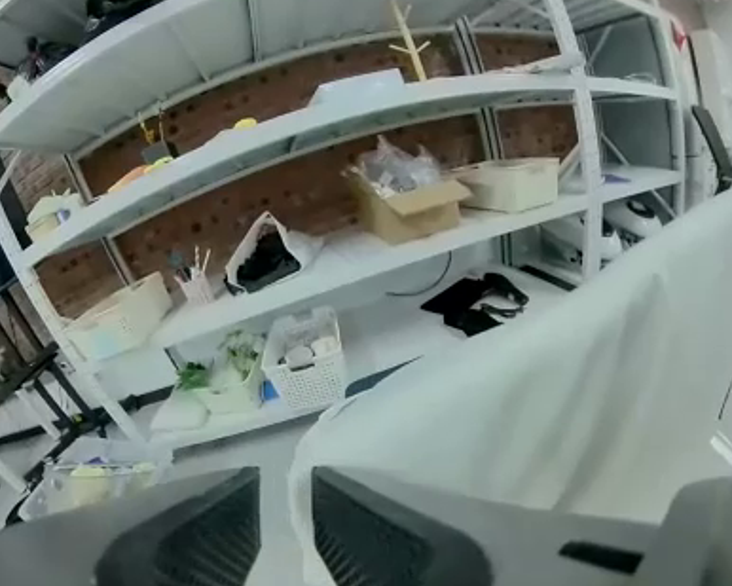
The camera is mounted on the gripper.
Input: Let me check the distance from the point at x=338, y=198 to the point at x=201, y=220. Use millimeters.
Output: 667mm
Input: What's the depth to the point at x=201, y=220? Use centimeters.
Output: 120.4cm
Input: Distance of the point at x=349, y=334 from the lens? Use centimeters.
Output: 128.6cm
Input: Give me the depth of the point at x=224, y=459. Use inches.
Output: 35.8in
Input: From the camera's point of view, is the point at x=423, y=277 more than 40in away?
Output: yes
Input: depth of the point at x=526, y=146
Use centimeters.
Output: 160.7cm
